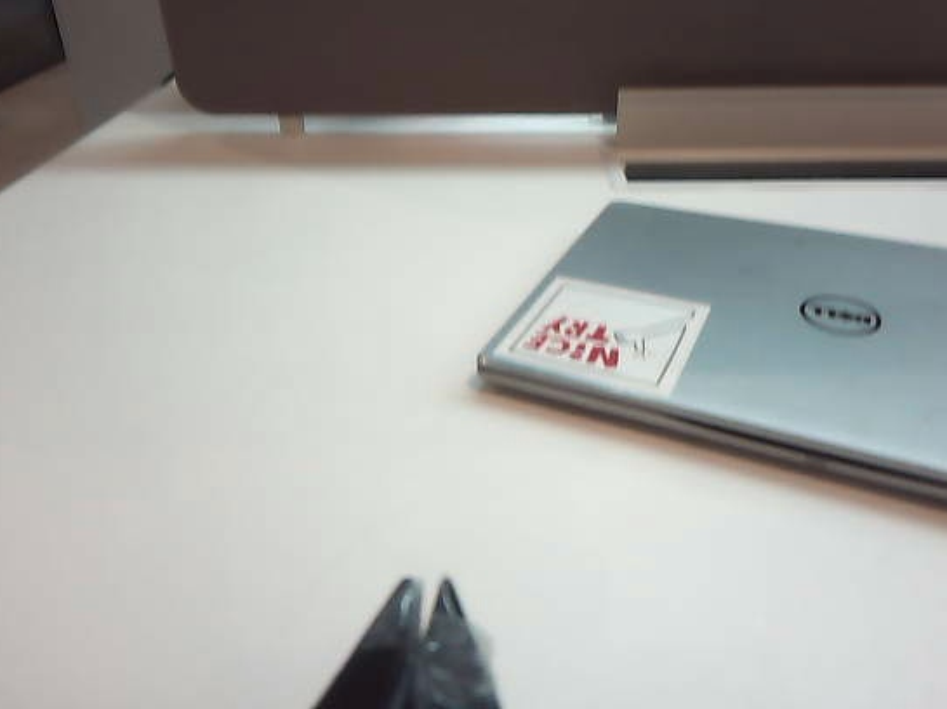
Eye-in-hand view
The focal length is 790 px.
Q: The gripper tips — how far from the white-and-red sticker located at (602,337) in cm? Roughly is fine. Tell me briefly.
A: 32 centimeters.
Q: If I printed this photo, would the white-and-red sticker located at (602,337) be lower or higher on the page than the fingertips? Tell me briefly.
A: The white-and-red sticker located at (602,337) is higher in the photo.
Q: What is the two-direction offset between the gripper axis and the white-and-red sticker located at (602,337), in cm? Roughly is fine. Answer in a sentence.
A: The gripper should go 6 centimeters to the right and 14 centimeters down.
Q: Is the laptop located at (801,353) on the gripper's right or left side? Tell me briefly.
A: right
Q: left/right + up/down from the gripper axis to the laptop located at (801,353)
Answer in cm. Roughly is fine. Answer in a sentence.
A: In the tool frame, pointing the fingers straight at the laptop located at (801,353) calls for a shift of 16 centimeters to the right and 14 centimeters down.
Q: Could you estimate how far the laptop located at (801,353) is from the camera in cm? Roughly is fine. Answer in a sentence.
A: I'd say 40 centimeters.
